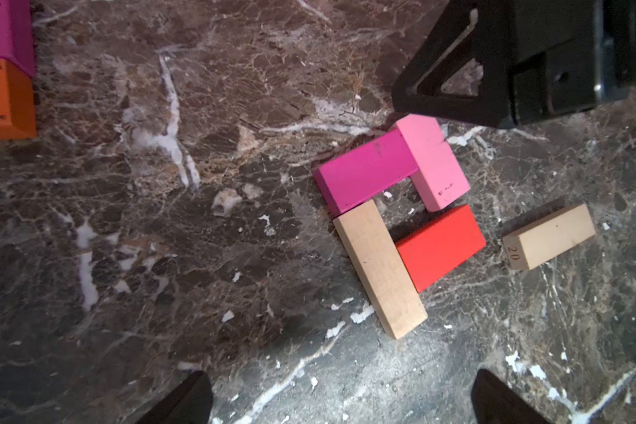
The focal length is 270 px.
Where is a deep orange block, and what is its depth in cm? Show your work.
Location: (439, 246)
Edges: (428, 224), (454, 268)
Size in the image = √((454 - 428)² + (268 - 224)²) = 51 px
Actual size ≈ 3.1 cm
Distance = focal length × actual size / size in the image = 270 × 3.1 / 51 = 16.4 cm
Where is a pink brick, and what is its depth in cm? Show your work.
Location: (370, 168)
Edges: (322, 194), (409, 149)
Size in the image = √((409 - 322)² + (194 - 149)²) = 98 px
Actual size ≈ 6.2 cm
Distance = focal length × actual size / size in the image = 270 × 6.2 / 98 = 17.1 cm
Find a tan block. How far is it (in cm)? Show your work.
Location: (365, 236)
Edges: (352, 209), (409, 331)
Size in the image = √((409 - 352)² + (331 - 209)²) = 135 px
Actual size ≈ 7.5 cm
Distance = focal length × actual size / size in the image = 270 × 7.5 / 135 = 15.0 cm
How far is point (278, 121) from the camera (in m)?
0.165
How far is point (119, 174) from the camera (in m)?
0.138
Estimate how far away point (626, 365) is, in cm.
22.3
